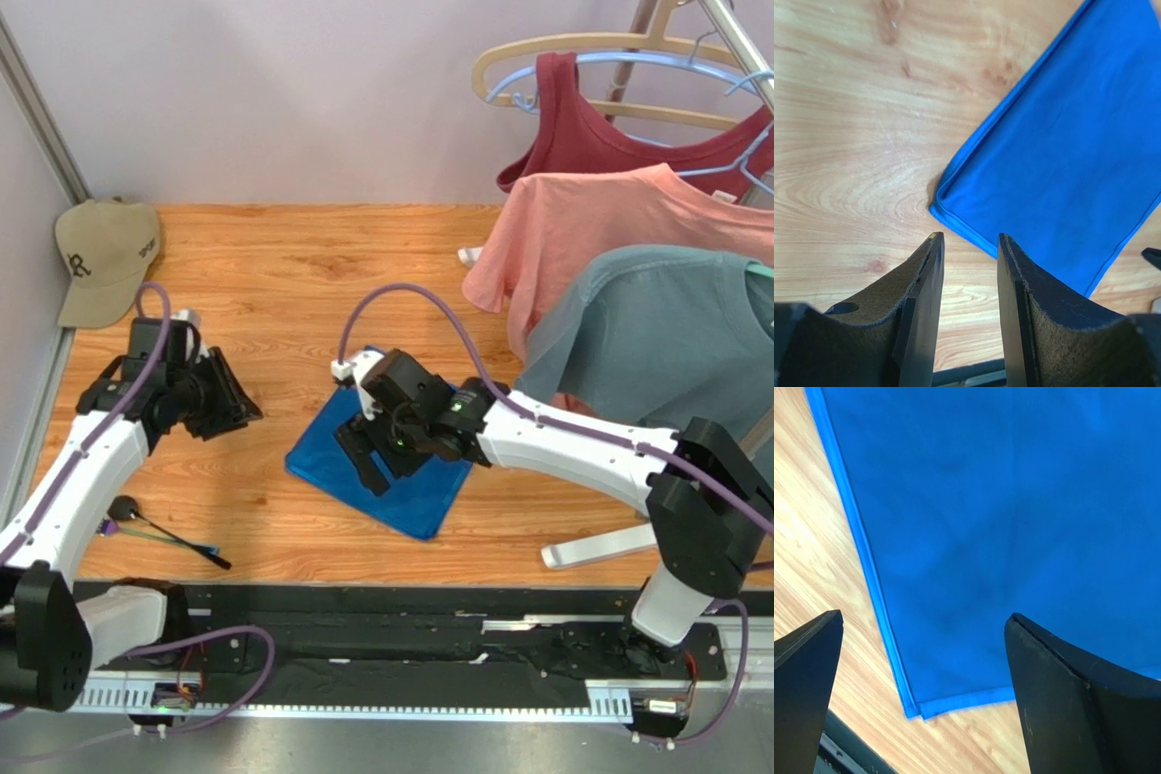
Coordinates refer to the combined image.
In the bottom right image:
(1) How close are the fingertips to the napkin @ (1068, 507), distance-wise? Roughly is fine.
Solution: 5in
